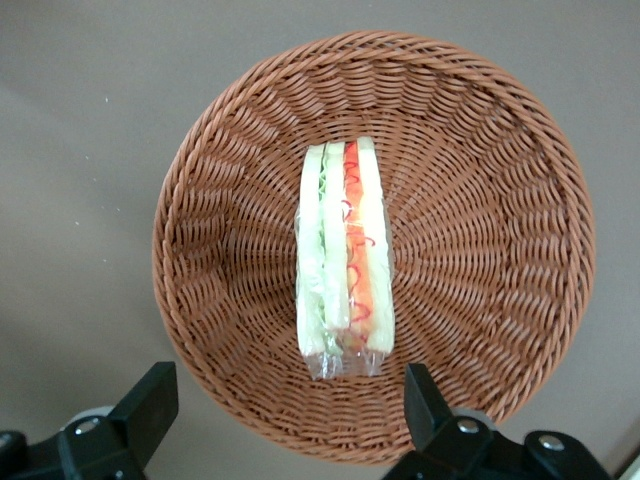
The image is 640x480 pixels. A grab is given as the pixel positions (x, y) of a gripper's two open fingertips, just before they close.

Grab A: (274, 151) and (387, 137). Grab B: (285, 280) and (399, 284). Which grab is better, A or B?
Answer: B

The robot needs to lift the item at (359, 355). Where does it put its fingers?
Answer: [[279, 248], [404, 247]]

